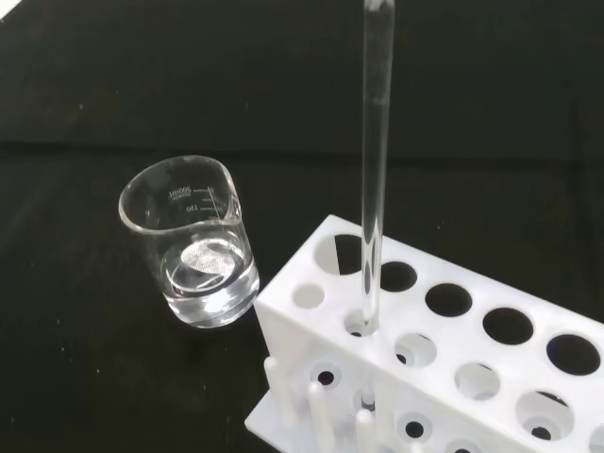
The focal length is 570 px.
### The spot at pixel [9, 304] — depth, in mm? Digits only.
426

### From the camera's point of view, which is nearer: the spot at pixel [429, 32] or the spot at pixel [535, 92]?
spot at pixel [535, 92]

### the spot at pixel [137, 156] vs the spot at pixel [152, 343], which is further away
spot at pixel [137, 156]

